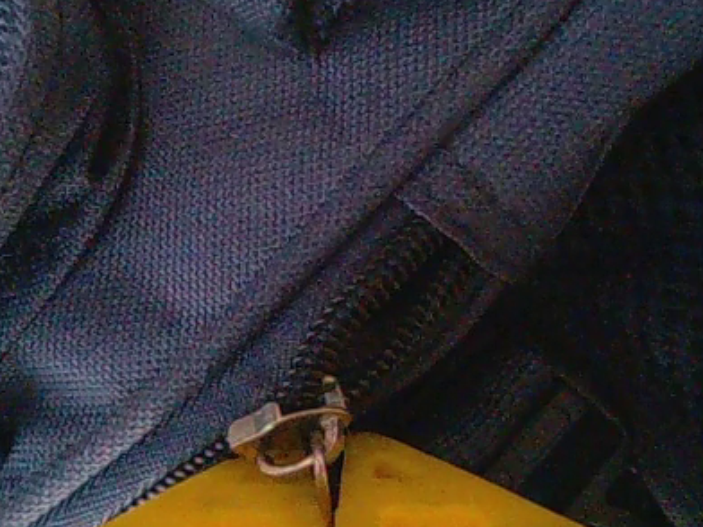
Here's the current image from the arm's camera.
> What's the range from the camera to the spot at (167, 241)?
0.089 metres, roughly.
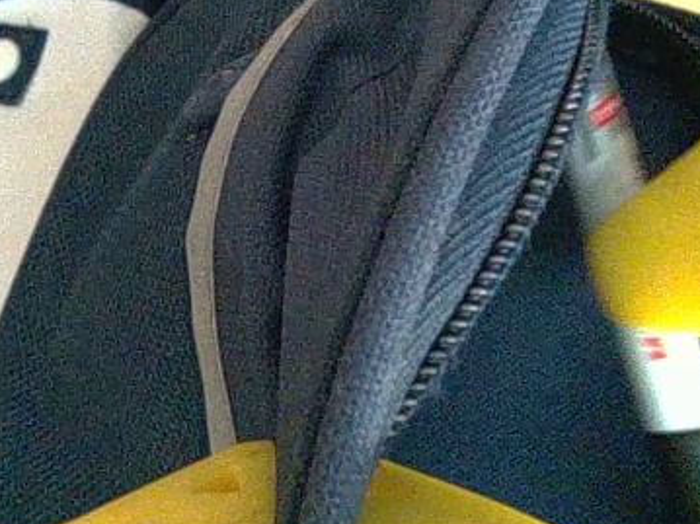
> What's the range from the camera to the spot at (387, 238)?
0.074 metres, roughly.
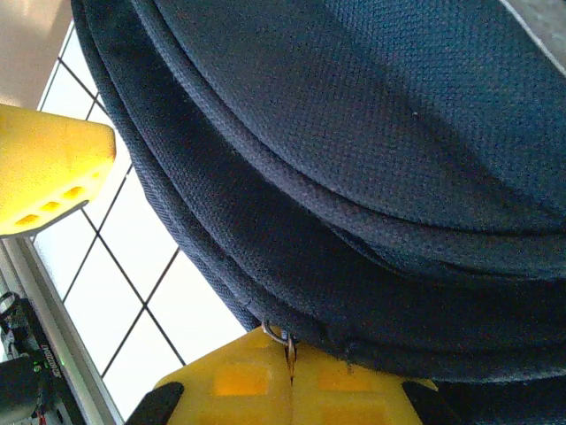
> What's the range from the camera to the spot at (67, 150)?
0.142 metres, roughly.
